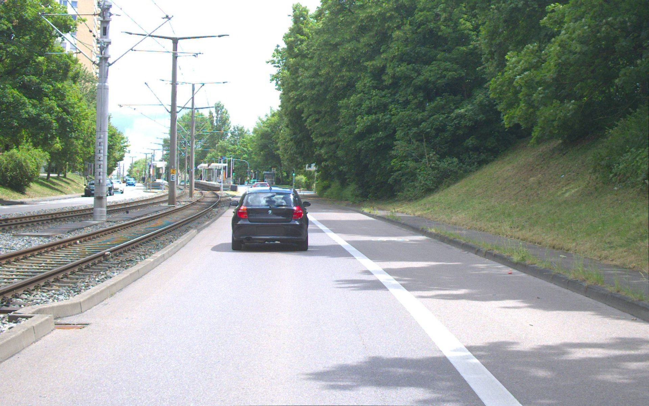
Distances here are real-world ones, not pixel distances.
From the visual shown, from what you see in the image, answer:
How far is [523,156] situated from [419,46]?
34.7ft

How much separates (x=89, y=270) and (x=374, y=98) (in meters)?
47.4

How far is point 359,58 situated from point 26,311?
178 feet

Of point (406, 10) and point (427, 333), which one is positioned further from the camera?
point (406, 10)

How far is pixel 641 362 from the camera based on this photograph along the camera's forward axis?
398 inches

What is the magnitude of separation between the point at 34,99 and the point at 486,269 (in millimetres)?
48459

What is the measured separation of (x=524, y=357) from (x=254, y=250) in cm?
1547

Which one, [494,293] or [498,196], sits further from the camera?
[498,196]

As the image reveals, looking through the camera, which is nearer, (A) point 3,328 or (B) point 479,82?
(A) point 3,328

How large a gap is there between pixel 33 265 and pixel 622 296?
10.7m

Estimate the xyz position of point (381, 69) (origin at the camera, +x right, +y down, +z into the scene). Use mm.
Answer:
(3323, -7250, 65348)

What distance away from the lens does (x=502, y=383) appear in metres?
9.00

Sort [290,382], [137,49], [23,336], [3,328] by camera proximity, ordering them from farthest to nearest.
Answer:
[137,49] > [3,328] > [23,336] > [290,382]

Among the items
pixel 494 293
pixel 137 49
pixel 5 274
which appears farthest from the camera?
pixel 137 49

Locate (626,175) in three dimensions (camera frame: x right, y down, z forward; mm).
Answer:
(8049, -607, 30697)

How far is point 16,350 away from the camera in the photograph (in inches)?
390

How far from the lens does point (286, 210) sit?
24744 mm

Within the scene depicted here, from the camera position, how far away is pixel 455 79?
59.6 metres

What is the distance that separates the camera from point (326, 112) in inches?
2804

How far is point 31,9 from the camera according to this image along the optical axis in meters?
65.4

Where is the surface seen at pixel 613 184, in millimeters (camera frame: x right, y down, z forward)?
(8081, -407, 32184)

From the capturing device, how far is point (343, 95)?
69.9 m

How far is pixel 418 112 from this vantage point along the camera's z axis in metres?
60.3
